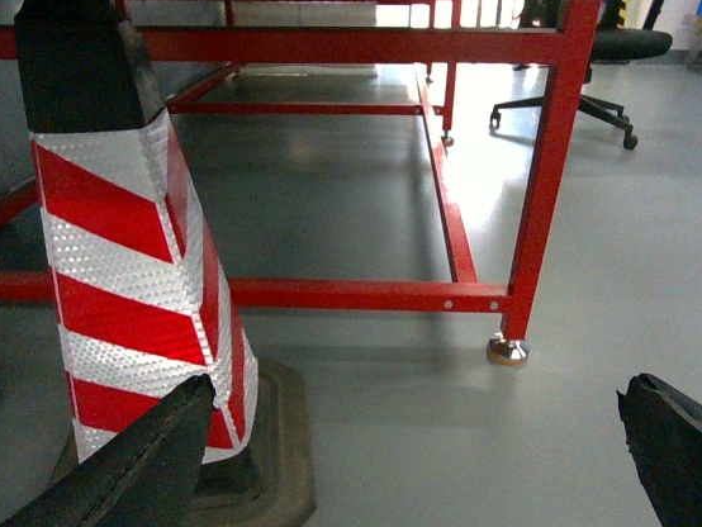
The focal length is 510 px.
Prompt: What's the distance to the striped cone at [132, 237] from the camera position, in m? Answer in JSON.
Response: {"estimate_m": 0.526}

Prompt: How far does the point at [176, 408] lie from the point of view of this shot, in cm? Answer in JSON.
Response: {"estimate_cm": 8.9}

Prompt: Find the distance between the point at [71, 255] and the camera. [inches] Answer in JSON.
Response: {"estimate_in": 20.7}

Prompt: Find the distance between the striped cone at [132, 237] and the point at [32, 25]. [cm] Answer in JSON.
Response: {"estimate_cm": 20.2}

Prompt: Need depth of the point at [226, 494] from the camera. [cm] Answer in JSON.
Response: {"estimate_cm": 67.7}

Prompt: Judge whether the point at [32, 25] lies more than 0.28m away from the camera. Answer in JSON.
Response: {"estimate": true}

